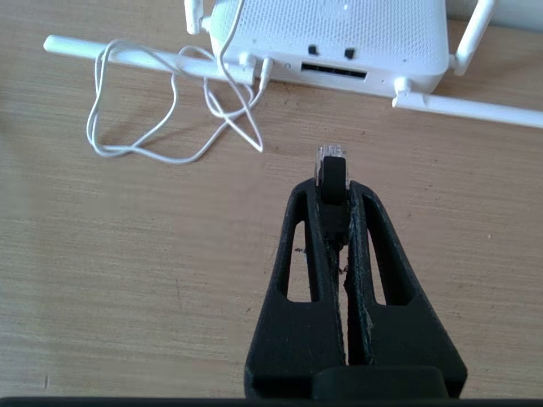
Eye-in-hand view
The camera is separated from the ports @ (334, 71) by 304 millimetres.
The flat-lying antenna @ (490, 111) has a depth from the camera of 293 millimetres.
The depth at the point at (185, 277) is 254 millimetres.
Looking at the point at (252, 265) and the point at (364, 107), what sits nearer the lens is the point at (252, 265).
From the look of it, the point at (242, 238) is 265 millimetres from the camera.
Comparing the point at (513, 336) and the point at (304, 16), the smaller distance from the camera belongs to the point at (513, 336).
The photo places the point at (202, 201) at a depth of 275 millimetres.
